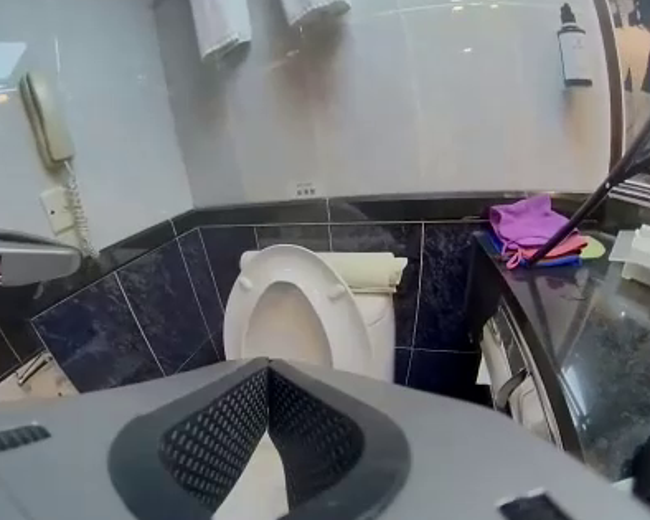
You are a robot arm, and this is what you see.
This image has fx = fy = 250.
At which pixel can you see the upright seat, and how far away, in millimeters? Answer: [244, 301], 560 mm
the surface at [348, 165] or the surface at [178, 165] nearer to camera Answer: the surface at [348, 165]
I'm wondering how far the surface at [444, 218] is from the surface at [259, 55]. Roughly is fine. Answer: approx. 597 mm
